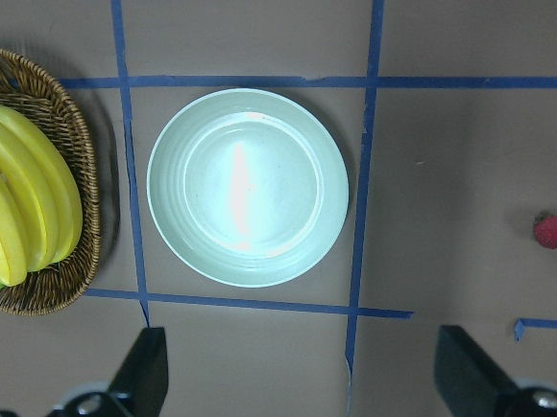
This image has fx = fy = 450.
lateral correction for the strawberry at pixel (549, 225) - Right by 0.24 m
lateral correction for the plate at pixel (248, 179) - Left by 0.04 m
fingertips to the strawberry at pixel (549, 225) along approach axis - 0.26 m
forward distance from the fingertips along the approach axis to the plate at pixel (248, 179) - 0.30 m
